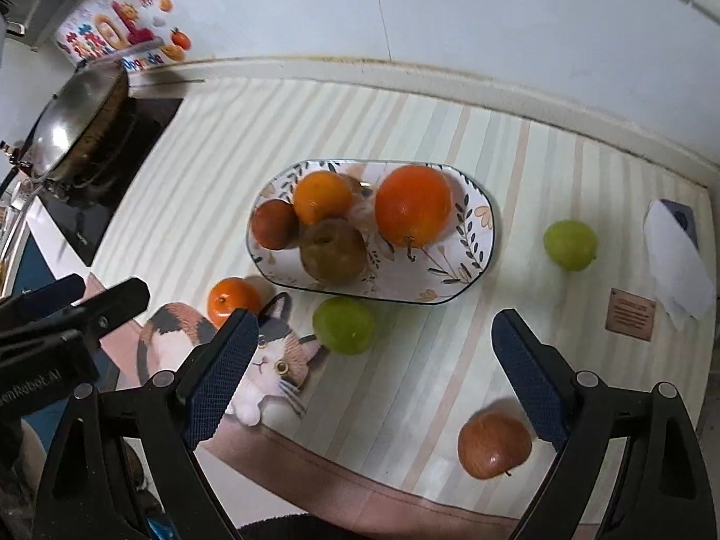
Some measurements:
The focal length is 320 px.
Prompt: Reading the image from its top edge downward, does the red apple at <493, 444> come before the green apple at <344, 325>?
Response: no

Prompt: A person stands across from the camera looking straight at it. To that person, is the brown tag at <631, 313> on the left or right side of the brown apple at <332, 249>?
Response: left

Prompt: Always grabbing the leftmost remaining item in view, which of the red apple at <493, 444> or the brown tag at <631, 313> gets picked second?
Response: the brown tag

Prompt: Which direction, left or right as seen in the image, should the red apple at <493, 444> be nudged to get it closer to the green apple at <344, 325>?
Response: left

